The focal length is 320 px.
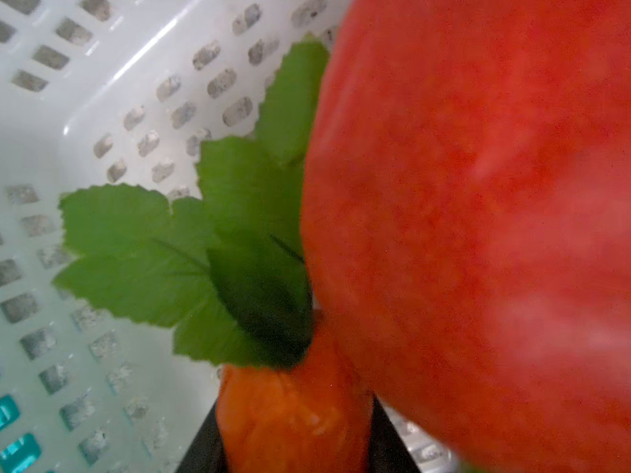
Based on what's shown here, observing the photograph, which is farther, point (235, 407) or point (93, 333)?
point (93, 333)

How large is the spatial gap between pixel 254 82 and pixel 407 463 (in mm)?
94

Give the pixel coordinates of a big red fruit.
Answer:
(545, 212)

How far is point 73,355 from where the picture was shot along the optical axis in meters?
0.091

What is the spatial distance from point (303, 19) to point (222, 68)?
0.027 m

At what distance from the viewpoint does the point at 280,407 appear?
0.063 m

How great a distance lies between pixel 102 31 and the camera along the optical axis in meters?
0.085

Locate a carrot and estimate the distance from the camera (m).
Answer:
(286, 416), 0.063 m

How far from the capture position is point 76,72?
91 mm

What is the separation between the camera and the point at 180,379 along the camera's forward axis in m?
0.112

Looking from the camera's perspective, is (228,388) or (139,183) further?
(139,183)

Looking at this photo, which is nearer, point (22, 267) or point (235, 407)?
point (235, 407)

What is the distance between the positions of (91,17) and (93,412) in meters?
0.103

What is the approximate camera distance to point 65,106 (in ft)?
0.317

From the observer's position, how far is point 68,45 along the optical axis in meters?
0.084

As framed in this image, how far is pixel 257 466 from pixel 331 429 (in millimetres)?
16

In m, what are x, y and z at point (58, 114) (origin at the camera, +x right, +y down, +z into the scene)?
(-0.083, -0.037, 0.098)

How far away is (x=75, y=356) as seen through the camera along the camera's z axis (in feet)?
0.300

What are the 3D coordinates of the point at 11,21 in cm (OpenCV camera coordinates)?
(-7.5, -5.0, 7.3)
